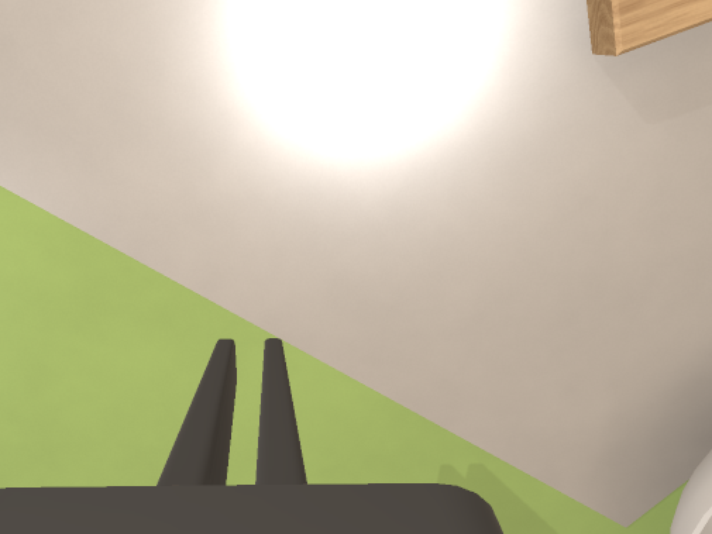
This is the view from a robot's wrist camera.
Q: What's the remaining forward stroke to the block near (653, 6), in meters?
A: 0.046 m
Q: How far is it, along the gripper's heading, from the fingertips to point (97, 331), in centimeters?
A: 6.8 cm
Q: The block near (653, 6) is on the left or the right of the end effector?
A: Right
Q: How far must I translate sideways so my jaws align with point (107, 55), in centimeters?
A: Left by 4.9 cm
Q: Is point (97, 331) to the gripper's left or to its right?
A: Left
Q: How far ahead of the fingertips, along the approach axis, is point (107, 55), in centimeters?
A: 6.8 cm
